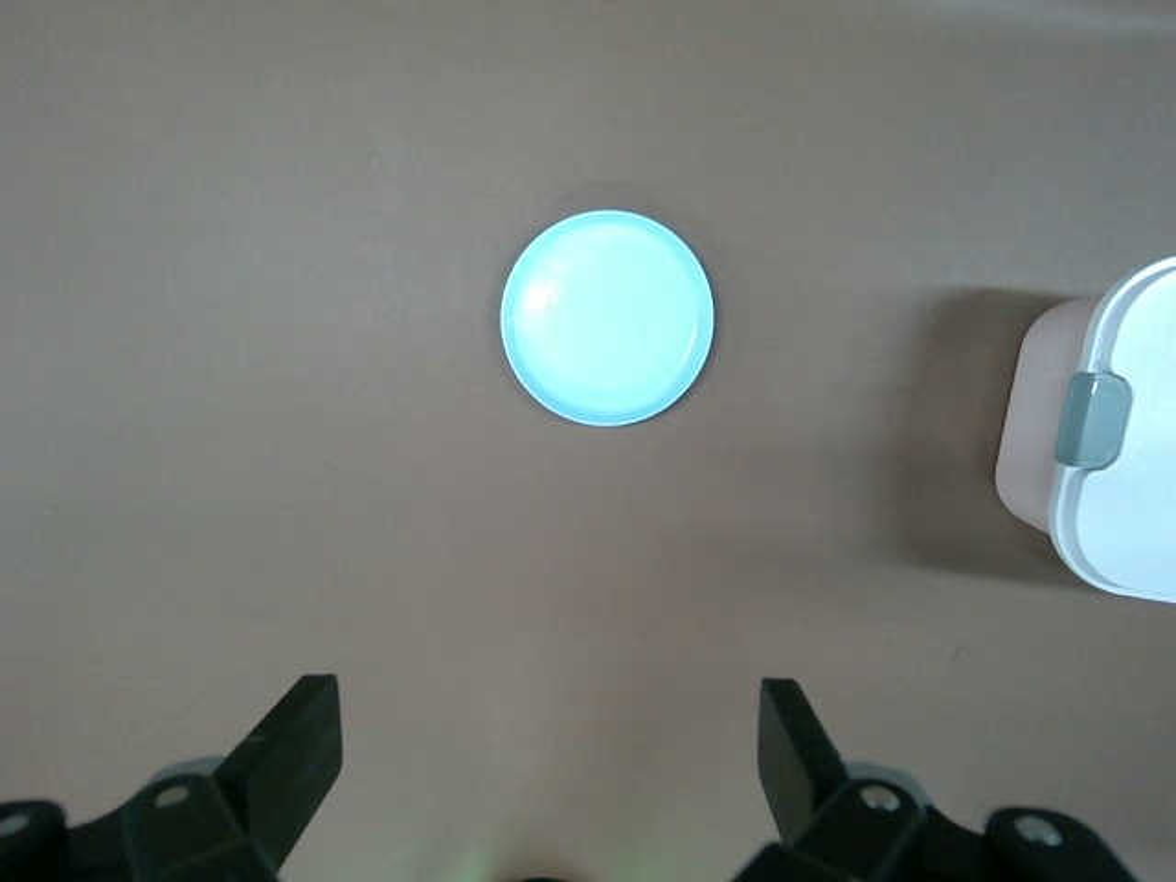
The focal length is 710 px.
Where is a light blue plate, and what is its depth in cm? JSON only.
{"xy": [607, 318], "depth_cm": 63.4}
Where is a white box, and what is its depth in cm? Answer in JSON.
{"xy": [1130, 517], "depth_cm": 49.0}
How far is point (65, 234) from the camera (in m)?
0.647
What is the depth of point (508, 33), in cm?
60.9
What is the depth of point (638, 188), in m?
0.622
